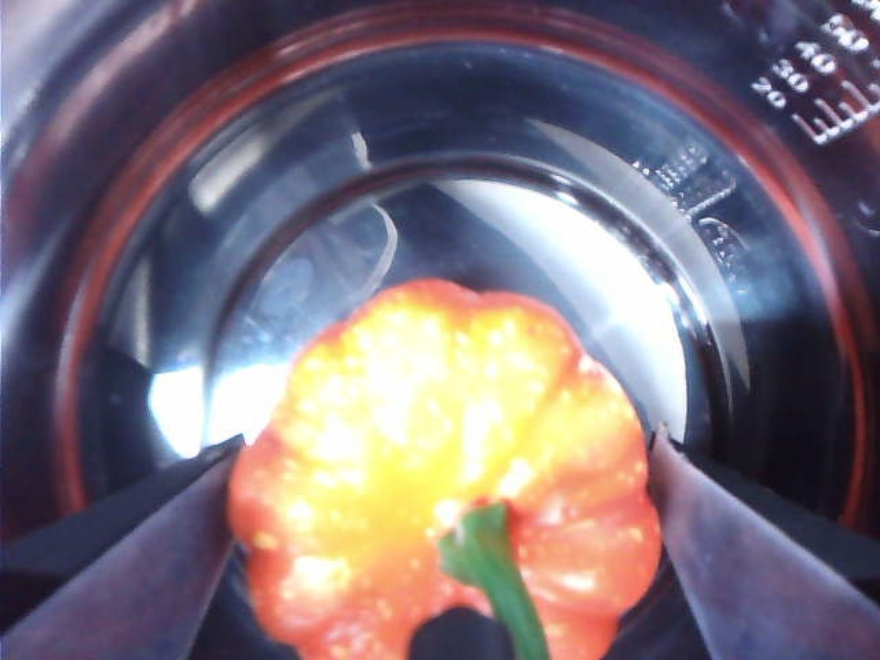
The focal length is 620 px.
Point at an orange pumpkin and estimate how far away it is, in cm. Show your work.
Pixel: (414, 414)
Endpoints: (234, 469), (646, 469)
Size in pixels = 646 - 234 = 412 px
Actual size ≈ 6.9 cm
Depth = focal length × actual size / size in pixels = 620 × 6.9 / 412 = 10.4 cm
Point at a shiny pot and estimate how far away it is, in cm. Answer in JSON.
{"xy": [770, 275], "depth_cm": 15.1}
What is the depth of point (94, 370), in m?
0.14
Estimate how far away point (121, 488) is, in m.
0.14
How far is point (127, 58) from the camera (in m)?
0.11
